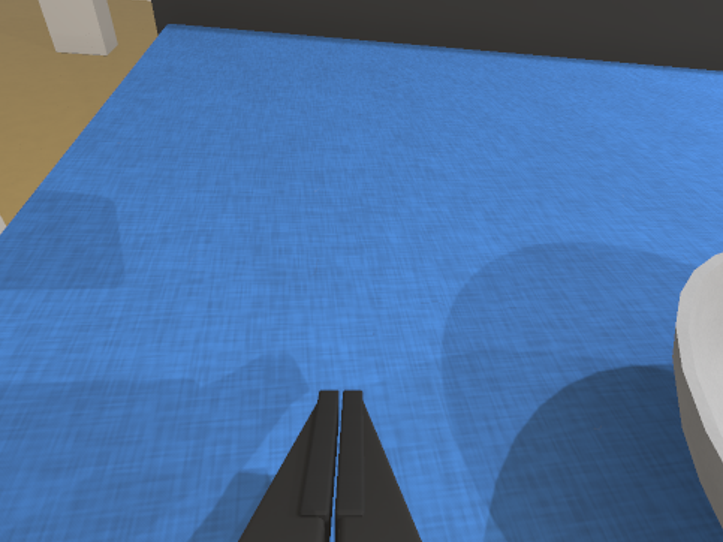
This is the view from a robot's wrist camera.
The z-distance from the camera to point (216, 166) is 23.4 cm.
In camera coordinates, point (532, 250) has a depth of 20.6 cm.
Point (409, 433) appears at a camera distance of 12.9 cm.
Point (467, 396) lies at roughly 14.1 cm from the camera.
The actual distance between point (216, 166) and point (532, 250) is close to 17.3 cm.
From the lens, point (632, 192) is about 26.4 cm away.
